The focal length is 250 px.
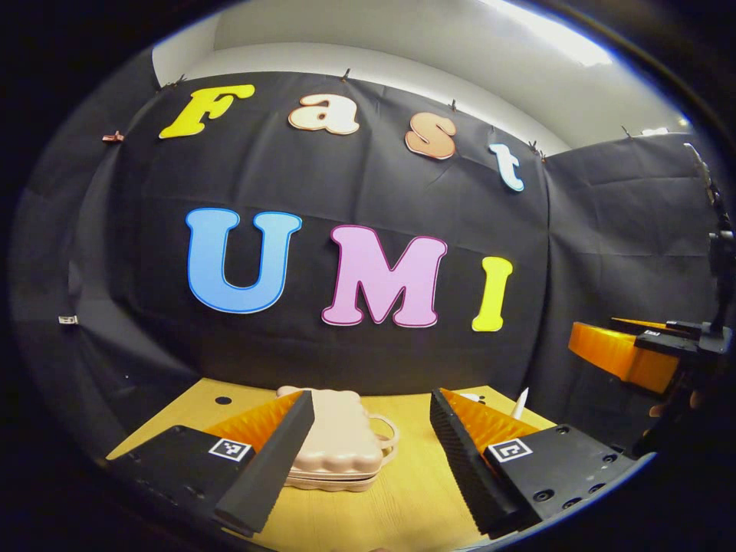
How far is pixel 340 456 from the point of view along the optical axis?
0.319 metres

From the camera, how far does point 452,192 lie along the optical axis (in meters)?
0.814

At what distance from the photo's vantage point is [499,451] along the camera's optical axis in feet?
0.197

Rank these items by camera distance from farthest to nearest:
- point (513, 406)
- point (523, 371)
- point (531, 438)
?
point (523, 371) > point (513, 406) > point (531, 438)

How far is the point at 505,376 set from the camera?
84.8 centimetres

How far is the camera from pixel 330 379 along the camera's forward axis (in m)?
0.717

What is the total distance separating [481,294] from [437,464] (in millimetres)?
652

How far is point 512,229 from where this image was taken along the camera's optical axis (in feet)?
2.863

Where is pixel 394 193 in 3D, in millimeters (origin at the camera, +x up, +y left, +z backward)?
(301, -82, -757)

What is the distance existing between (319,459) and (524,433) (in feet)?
1.291

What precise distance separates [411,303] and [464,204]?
455mm

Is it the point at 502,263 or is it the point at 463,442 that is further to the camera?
the point at 502,263

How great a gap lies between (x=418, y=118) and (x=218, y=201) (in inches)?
32.79

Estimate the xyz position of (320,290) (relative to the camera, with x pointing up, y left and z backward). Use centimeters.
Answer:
(-4.8, 13.5, -69.9)

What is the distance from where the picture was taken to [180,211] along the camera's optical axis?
0.583 metres

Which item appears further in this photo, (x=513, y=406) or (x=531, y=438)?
(x=513, y=406)

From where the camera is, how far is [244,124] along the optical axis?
634 millimetres

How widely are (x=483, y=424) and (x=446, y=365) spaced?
2.566ft

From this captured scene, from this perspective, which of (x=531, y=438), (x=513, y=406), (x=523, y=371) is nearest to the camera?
(x=531, y=438)

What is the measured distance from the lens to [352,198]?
28.41 inches

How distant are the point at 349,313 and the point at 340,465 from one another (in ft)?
1.565

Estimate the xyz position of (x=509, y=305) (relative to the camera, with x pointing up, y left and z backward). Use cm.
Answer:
(-12.9, -55.1, -85.5)

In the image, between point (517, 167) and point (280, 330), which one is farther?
point (517, 167)
